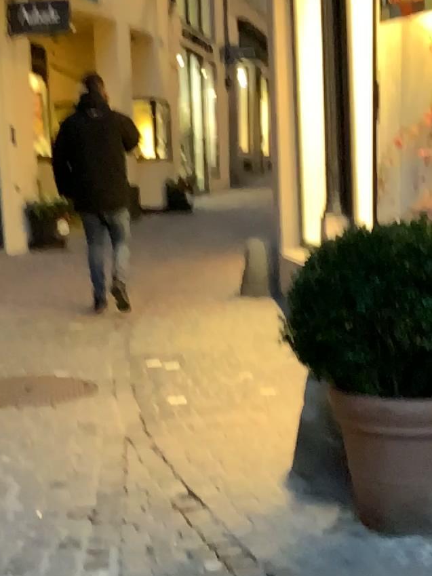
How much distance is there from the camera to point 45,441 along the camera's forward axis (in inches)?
187

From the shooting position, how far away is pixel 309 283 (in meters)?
3.32

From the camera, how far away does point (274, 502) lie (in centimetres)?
385

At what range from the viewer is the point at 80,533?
3.59 m

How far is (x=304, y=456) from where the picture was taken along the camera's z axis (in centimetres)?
420

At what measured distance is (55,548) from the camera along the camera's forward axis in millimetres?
3448

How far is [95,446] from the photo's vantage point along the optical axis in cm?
464
